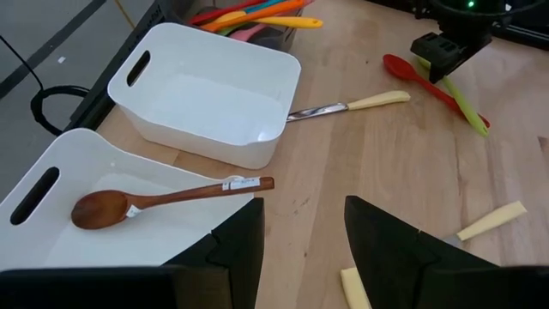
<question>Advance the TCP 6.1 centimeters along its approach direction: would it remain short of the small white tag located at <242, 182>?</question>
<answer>yes</answer>
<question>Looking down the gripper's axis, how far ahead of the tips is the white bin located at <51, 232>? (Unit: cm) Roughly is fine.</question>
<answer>around 13 centimeters</answer>
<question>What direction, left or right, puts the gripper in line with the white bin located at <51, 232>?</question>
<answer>left</answer>
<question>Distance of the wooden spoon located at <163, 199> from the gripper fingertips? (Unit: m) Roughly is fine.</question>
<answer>around 0.21 meters</answer>
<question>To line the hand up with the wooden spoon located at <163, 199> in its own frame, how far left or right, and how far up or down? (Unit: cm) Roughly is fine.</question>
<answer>left by 12 centimeters, down by 8 centimeters</answer>
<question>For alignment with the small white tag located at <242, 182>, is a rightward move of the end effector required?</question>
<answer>no</answer>
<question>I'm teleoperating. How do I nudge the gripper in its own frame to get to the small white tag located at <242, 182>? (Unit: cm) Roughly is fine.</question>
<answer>left by 4 centimeters, down by 5 centimeters, forward by 13 centimeters</answer>
